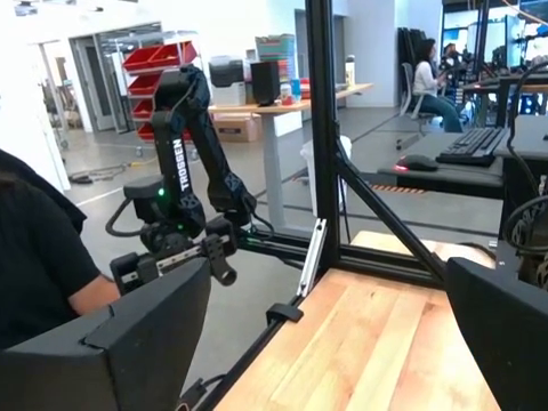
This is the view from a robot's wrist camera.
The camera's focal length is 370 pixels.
Operator: From where this photo was taken, how far away is the spot at pixel (30, 97), in m?
Robot: 2.54 m
Operator: Please give distance of the spot at pixel (323, 57) from the spot at pixel (284, 59). (in m)
Robot: 1.90 m
Operator: I need to know which of the spot at pixel (296, 220) and the spot at pixel (336, 216) is farther from the camera.
Robot: the spot at pixel (296, 220)
Operator: depth of the spot at pixel (343, 236)
(in m)
Robot: 0.84 m
Operator: The spot at pixel (94, 62) and the spot at pixel (323, 57): which is further from the camera?
Robot: the spot at pixel (94, 62)
Operator: Depth to the spot at pixel (284, 59), please. (in m)
Robot: 2.38 m
